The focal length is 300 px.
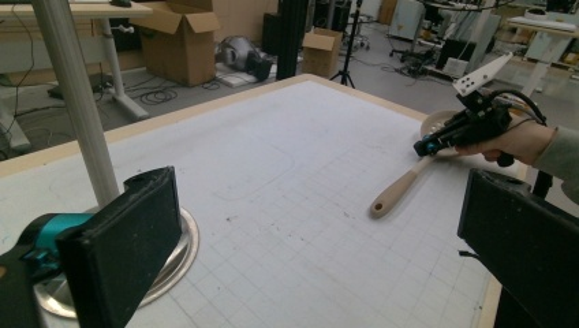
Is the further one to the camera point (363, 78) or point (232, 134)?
point (363, 78)

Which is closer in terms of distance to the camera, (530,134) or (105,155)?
(105,155)

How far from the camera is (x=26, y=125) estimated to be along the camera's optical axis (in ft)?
5.298

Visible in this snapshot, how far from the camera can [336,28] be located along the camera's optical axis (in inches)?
138.01

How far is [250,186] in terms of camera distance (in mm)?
404

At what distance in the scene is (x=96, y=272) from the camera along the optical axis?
5.2 cm

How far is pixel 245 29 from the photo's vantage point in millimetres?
3183

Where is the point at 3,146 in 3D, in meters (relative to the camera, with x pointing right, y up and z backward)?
(-1.364, 0.081, -1.403)

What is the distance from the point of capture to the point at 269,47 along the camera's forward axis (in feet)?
10.577

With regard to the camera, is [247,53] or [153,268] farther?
[247,53]

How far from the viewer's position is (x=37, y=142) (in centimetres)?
149.9

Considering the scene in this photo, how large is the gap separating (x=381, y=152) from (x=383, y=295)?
288mm

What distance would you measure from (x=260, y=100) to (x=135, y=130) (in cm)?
26.4

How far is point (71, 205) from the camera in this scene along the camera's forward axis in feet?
1.114

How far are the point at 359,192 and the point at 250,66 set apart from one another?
238.0cm

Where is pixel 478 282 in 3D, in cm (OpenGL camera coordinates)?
(20.2, -12.6, -31.4)

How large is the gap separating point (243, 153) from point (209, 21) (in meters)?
2.033

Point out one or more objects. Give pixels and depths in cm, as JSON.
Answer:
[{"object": "spoon", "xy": [399, 192], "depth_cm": 40.3}]
